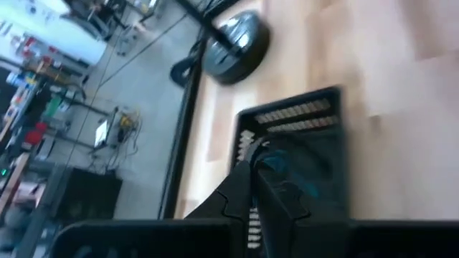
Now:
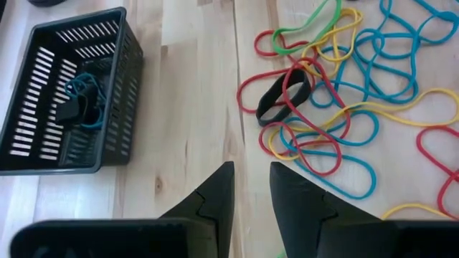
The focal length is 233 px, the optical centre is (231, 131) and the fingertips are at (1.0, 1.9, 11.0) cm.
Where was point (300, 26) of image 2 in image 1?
out of view
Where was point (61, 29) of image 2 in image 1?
[266, 111]
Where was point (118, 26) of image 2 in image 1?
[330, 103]
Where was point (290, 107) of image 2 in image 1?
out of view
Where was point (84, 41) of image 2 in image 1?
[286, 118]
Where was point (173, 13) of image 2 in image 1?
[379, 77]
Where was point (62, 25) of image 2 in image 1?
[268, 108]
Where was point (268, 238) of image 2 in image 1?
out of view
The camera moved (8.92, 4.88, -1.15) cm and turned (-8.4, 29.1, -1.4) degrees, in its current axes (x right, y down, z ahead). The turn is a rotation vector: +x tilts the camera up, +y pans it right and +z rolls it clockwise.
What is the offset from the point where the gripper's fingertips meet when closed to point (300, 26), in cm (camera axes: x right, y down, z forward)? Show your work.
Same point in image 1: out of view, so can't triangulate
Estimated depth ≈ 22.5 cm
Right of the camera = (x - centre x) * depth / focal length = (300 - 231) * 22.5 / 233 = 6.7 cm
Down from the camera = (y - centre y) * depth / focal length = (26 - 131) * 22.5 / 233 = -10.1 cm
From the fingertips = (right, down, depth) - fingertips = (6.7, -10.1, 22.5) - (1.0, 1.9, 11.0) = (5.7, -12.0, 11.5) cm
Between the fingers? no
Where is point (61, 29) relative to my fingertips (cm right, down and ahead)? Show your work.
Same point in image 1: (266, 111)
Lens distortion: small
Corrected for the turn = (266, 111) rotated by (8.4, -29.1, 1.4) degrees = (144, 72)
Disparity in x = 144 - 61 = 83 px
Pixels from centre = 144 - 231 = -87 px
Depth = (focal length * move right - pixels from centre * move ahead) / disparity = (233 * 8.92 - (-87) * (-1.15)) / 83 = (2078.36 - 100.05) / 83 = 1978.31 / 83 = 23.8 cm
Right of the camera ≈ -17.6 cm
Down from the camera ≈ -10.6 cm
From the fingertips = (right, down, depth) - fingertips = (-17.6, -10.6, 23.8) - (1.0, 1.9, 11.0) = (-18.6, -12.5, 12.8) cm
Between the fingers? no
